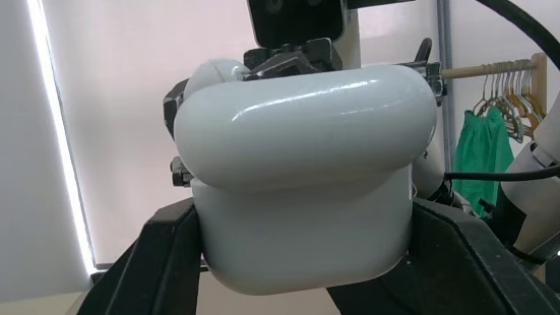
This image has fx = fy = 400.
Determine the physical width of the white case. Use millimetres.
47 millimetres
